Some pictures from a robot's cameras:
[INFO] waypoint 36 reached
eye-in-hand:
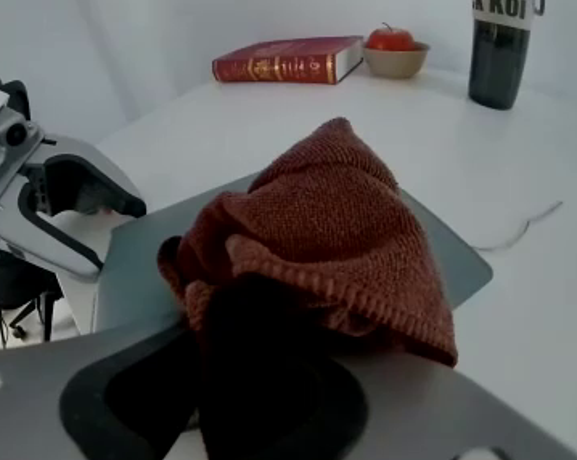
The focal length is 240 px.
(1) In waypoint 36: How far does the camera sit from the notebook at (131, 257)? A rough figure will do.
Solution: Around 15 cm.
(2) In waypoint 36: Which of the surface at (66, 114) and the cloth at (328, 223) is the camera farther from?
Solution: The surface at (66, 114) is further.
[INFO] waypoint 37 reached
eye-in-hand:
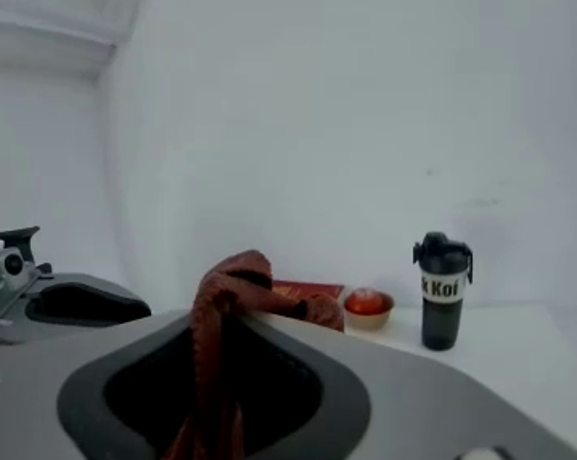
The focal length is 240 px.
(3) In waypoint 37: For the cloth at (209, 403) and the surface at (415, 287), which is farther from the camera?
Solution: That would be the surface at (415, 287).
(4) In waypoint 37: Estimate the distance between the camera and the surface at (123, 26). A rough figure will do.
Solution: The camera is 84 cm from the surface at (123, 26).
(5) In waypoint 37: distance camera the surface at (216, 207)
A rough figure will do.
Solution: Approximately 84 cm.
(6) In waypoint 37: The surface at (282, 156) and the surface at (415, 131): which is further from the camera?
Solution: The surface at (282, 156) is the more distant one.
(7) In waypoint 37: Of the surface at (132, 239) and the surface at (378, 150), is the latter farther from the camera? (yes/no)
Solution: No
